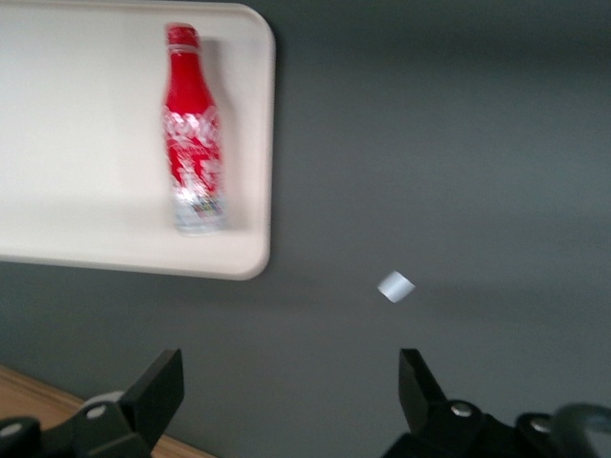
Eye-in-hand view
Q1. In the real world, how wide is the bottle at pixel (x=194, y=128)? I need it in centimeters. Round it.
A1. approximately 5 cm

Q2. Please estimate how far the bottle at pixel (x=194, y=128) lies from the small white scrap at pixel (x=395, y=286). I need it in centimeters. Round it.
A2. approximately 26 cm

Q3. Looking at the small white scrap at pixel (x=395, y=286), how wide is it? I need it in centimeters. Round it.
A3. approximately 3 cm

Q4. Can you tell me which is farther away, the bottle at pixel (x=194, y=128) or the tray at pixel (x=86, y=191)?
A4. the tray

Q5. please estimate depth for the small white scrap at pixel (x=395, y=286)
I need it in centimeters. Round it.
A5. approximately 39 cm

